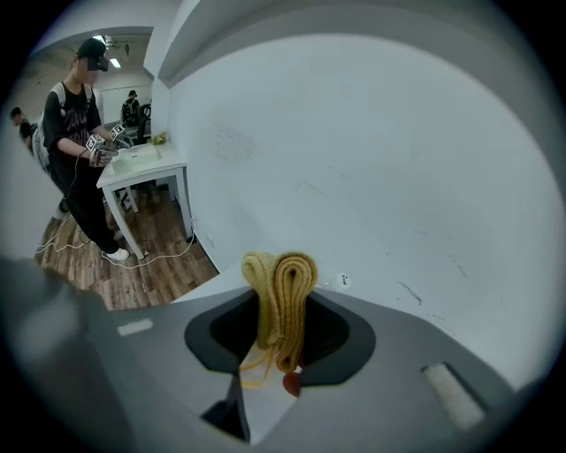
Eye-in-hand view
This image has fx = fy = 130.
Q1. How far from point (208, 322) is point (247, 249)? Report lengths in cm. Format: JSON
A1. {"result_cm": 48.3}

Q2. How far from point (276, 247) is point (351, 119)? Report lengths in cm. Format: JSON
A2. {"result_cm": 34.7}

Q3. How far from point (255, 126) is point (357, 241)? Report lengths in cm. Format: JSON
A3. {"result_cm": 35.6}

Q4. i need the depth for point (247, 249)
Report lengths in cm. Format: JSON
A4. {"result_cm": 51.8}

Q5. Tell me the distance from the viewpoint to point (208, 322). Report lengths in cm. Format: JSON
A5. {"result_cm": 5.0}

